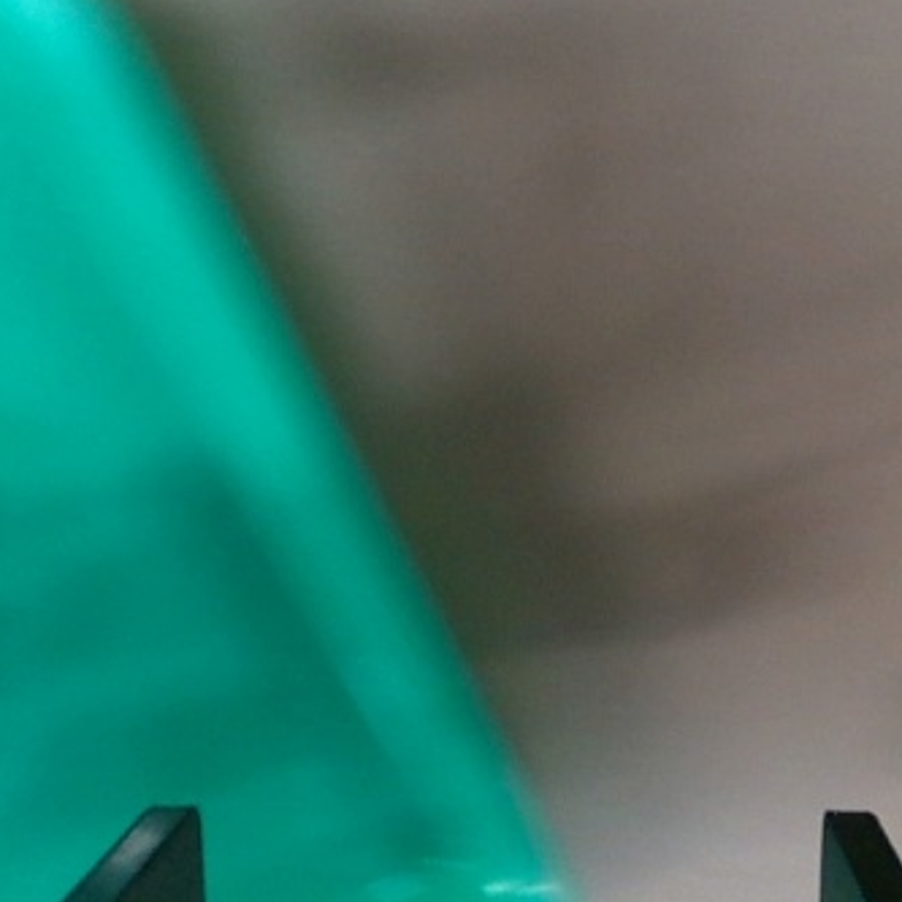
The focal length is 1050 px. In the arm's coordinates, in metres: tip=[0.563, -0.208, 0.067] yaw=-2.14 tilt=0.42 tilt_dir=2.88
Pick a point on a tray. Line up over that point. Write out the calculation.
Tray: at (112, 396)
Spot straight below the gripper: (486, 561)
Error right in the image ~ -0.070 m
Error up in the image ~ 0.046 m
Image right, in the arm's axes = (cos(yaw), sin(yaw)) = (cos(-2.14), sin(-2.14)) = (-0.539, -0.842)
Image up, in the arm's axes = (-sin(yaw), cos(yaw)) = (0.842, -0.539)
Move = error right * image right + error up * image up = -0.070 * (-0.539, -0.842) + 0.046 * (0.842, -0.539) = (0.076, 0.034) m
New position = tip + move = (0.563, -0.208) + (0.076, 0.034) = (0.639, -0.174) m
Distance to move = sqrt(0.076**2 + 0.034**2) = 0.083 m
Lined up before moving (within 0.02 m)? 0.083 >= 0.02, so no
